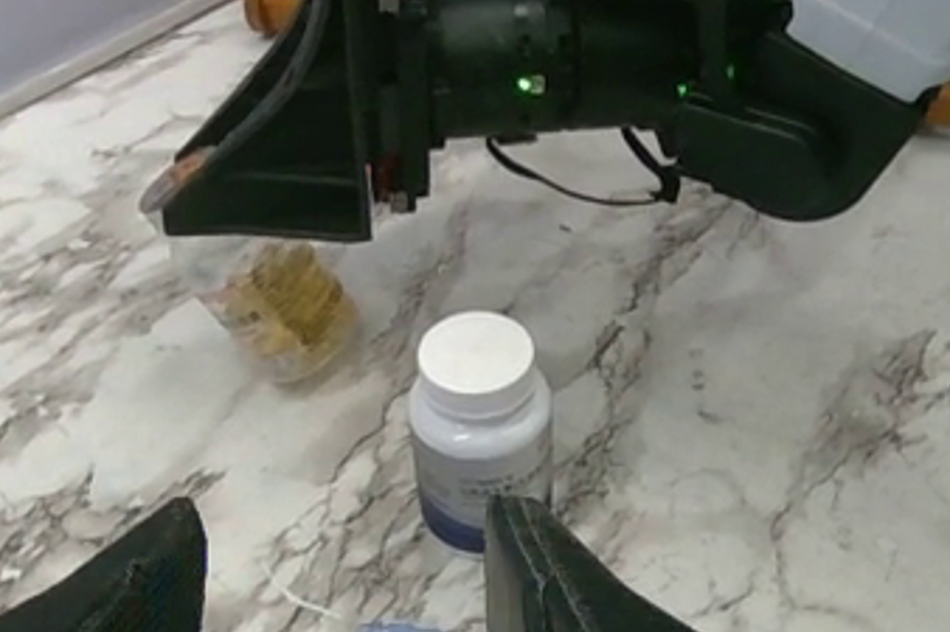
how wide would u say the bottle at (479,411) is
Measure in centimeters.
4.5 cm.

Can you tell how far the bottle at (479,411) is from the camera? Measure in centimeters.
35.9 cm.

